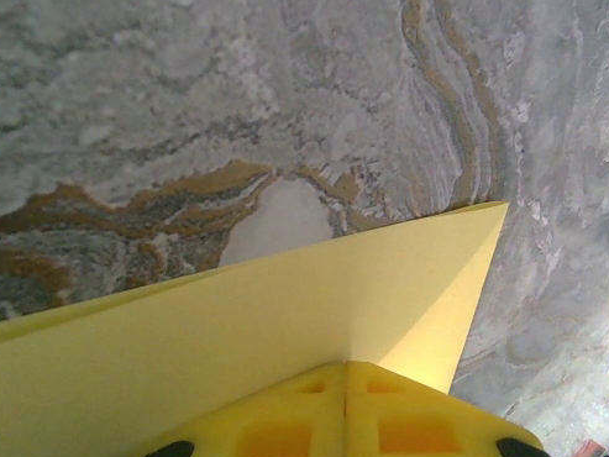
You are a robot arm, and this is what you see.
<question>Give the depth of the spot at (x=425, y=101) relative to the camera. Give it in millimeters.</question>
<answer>74</answer>
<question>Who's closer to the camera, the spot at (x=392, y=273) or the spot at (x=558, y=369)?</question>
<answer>spot at (x=392, y=273)</answer>
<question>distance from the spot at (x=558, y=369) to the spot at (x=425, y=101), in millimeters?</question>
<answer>173</answer>
